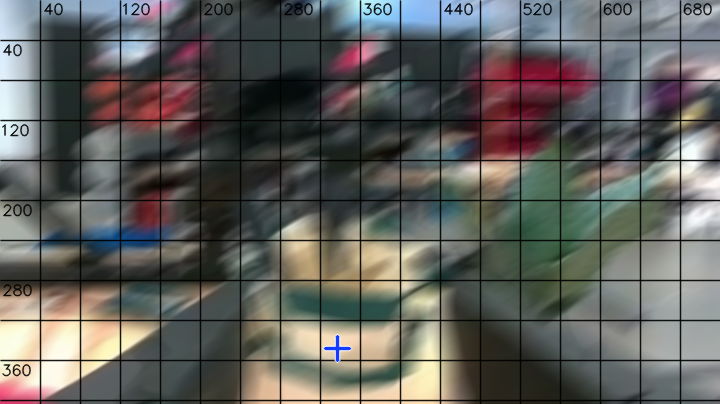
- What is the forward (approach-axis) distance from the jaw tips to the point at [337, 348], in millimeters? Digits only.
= 173
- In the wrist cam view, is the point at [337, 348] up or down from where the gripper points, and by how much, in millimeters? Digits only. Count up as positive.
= -137
